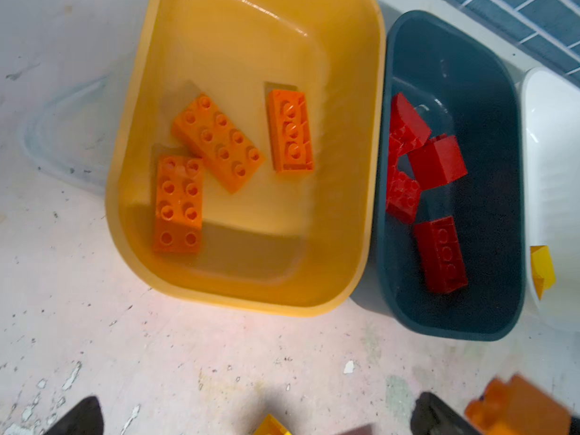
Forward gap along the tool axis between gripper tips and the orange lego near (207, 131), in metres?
0.164
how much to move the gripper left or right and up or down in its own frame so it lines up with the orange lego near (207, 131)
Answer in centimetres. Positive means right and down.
(-3.3, -4.1)
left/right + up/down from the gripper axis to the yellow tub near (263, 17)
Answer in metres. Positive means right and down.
(0.009, -0.113)
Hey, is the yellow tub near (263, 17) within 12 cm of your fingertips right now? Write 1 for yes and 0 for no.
0
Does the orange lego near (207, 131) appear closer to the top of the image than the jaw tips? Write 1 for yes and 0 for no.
1
